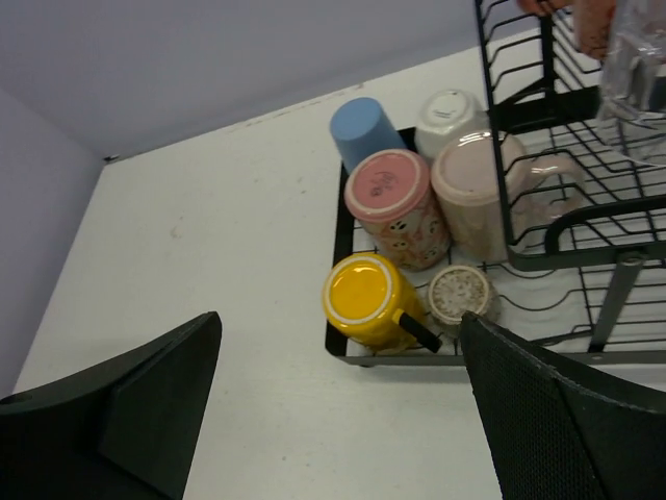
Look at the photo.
[request] Where the blue cup located at (361,129) is the reference, is the beige cup located at (463,177) right or left of it in the photo?
[reply] Right
[request] Given a maximum jaw aperture of 10cm, is the yellow mug located at (373,306) narrow enough to be grasped between the jaws? Reply YES or NO.
[reply] YES
[request] quick one: in the image, would the blue cup located at (361,129) go down or up to get to the yellow mug located at (373,306)?
[reply] Down
[request] Compared with the pink mug located at (389,197), is the yellow mug located at (373,306) down or up in the picture?
[reply] Down
[request] When the yellow mug located at (373,306) is moved to the beige cup located at (463,177), is the motion up or down in the image?
[reply] Up
